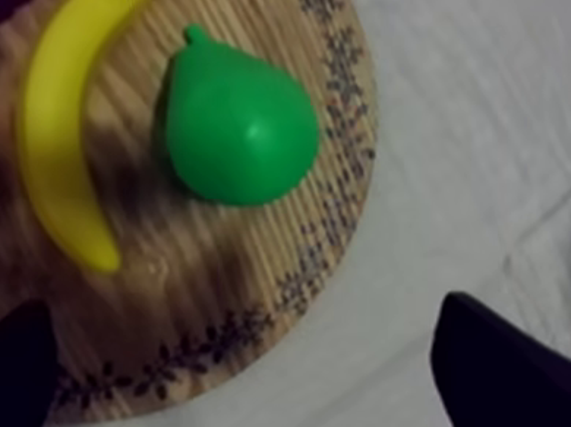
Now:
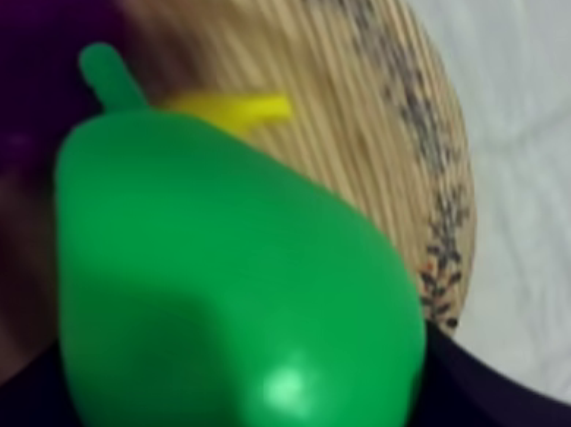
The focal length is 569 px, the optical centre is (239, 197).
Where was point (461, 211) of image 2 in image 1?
[355, 50]
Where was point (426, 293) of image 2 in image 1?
[335, 125]
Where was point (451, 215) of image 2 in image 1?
[345, 54]
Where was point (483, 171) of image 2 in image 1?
[376, 24]
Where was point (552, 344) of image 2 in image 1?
[493, 191]
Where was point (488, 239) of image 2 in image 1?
[394, 83]
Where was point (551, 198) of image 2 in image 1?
[453, 47]
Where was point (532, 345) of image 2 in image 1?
[470, 191]
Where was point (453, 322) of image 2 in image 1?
[369, 152]
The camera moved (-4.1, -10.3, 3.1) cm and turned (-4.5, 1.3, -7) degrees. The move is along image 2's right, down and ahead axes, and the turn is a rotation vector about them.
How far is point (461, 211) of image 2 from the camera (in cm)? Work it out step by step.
In image 1: (355, 50)
Lens distortion: too large to triangulate
Depth ≈ 26.3 cm
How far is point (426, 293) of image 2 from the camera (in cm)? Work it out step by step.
In image 1: (335, 125)
Lens distortion: too large to triangulate
Depth ≈ 26.5 cm
